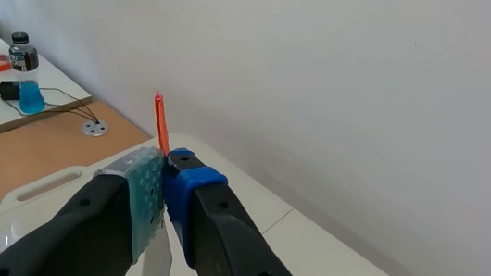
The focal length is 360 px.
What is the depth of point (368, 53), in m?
0.551
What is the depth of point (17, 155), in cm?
91.3
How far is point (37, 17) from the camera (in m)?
1.257
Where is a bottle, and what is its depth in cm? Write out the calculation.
Position in the image: (22, 53)
Endpoints: (19, 31), (35, 112)
Size in pixels = √((35 - 19)² + (112 - 31)²) = 83 px
Real size ≈ 22.8 cm
Distance = focal length × real size / size in pixels = 360 × 22.8 / 83 = 98.9 cm
